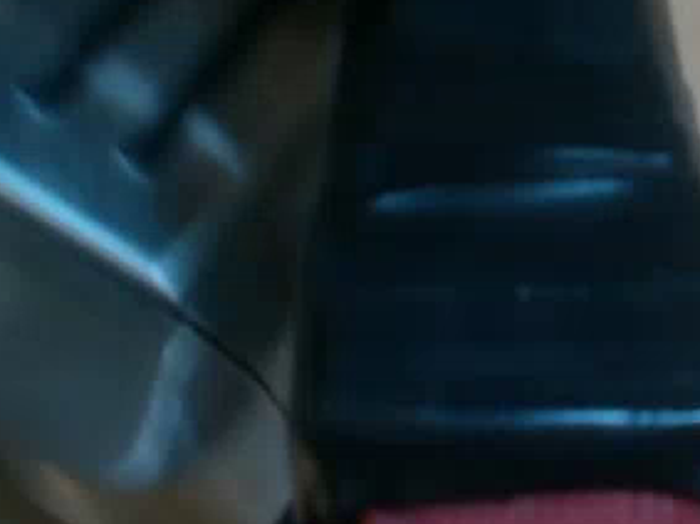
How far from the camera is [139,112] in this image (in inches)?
8.02

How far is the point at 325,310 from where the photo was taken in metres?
0.085

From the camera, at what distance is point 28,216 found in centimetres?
19.8

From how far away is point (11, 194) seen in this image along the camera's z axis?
199mm

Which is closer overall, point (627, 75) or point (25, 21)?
point (627, 75)

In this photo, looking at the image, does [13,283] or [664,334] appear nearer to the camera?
[664,334]

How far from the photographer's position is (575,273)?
8.6 cm

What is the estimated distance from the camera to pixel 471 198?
0.088m

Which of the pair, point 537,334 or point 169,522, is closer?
point 537,334

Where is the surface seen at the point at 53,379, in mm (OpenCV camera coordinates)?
(-37, 15, 194)

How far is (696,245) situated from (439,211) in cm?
1.5

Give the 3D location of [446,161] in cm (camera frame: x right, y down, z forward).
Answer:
(0.6, -0.6, 9.0)

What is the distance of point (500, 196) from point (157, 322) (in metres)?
0.110

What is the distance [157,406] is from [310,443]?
113mm

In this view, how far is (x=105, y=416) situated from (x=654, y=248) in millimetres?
119

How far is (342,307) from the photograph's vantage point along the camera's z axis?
8.5cm

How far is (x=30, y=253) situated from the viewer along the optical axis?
19.7 cm

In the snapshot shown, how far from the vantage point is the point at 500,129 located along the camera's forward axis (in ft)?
0.300

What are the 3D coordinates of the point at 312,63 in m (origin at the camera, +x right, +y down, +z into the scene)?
(-0.005, -0.028, 0.207)
